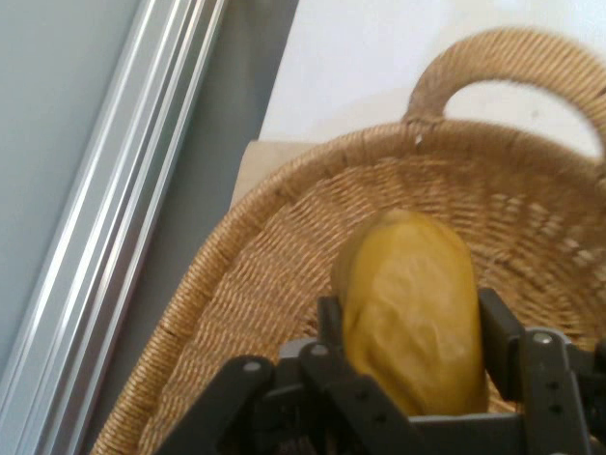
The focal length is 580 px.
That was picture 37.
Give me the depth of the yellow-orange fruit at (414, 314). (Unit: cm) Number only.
16.2

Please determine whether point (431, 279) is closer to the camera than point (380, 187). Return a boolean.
true

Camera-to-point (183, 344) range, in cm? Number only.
33.0

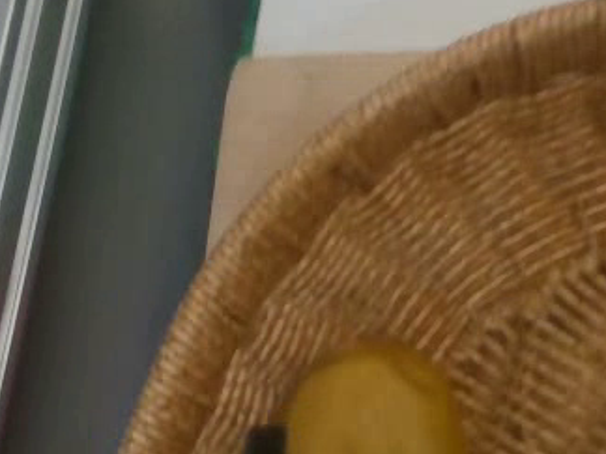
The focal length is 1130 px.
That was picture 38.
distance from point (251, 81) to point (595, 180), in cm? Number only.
12.7

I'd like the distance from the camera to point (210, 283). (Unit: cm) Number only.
28.6

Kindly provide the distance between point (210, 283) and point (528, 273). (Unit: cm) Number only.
9.5

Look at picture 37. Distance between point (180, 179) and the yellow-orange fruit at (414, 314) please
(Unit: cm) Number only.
47.0

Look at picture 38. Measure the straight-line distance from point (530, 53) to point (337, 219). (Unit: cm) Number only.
6.7

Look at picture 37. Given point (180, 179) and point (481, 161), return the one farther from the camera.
point (180, 179)

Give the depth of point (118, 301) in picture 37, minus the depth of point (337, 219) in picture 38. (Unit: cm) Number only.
24.9

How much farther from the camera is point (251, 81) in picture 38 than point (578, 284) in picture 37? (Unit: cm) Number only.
7.5

